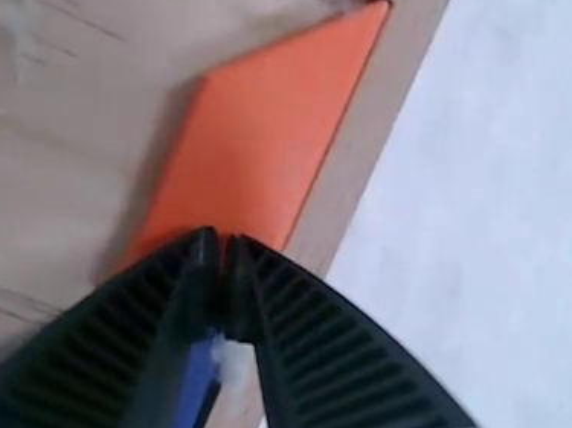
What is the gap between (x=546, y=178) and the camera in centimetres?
13.4

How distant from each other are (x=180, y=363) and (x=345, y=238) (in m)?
0.038

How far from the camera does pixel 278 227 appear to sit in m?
0.119

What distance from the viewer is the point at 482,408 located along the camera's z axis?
0.148 metres

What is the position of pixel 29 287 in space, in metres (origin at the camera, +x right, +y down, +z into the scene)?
(-0.046, 0.013, 0.123)

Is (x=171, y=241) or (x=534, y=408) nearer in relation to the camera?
(x=171, y=241)

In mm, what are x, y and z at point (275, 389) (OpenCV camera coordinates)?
(-1, 23, 91)

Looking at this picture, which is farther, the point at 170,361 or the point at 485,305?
the point at 485,305

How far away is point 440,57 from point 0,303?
3.58 inches

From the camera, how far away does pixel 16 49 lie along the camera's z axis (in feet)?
0.364

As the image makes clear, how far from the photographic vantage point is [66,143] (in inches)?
4.59

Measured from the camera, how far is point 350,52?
4.38 inches

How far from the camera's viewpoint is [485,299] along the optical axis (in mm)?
140

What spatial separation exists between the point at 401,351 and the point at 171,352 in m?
0.036

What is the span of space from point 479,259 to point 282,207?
4.4 centimetres

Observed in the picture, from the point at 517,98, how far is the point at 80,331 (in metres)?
0.087

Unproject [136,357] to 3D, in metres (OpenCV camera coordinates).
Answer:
(-0.021, 0.020, 0.096)

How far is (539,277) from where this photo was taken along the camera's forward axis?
0.140 metres

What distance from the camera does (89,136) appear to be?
0.117m

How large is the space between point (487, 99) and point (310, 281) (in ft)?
0.162
